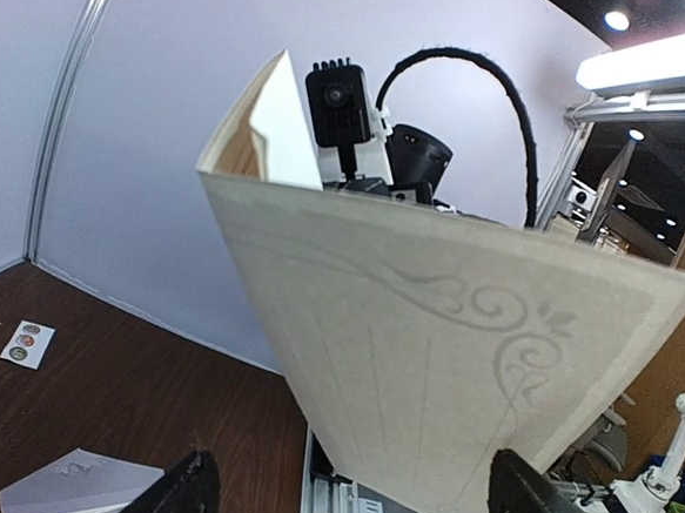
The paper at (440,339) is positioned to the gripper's right.
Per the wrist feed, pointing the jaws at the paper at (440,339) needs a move up.
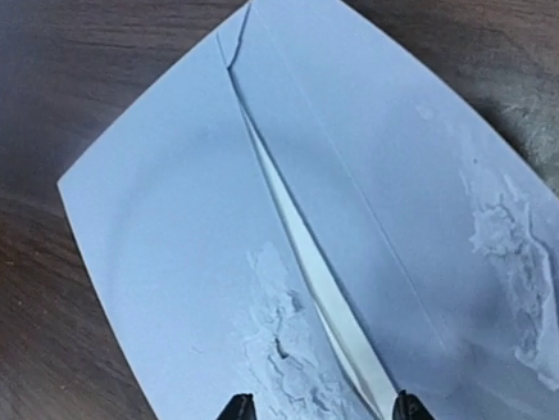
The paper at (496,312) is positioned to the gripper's right.
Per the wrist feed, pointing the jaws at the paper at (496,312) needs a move up.
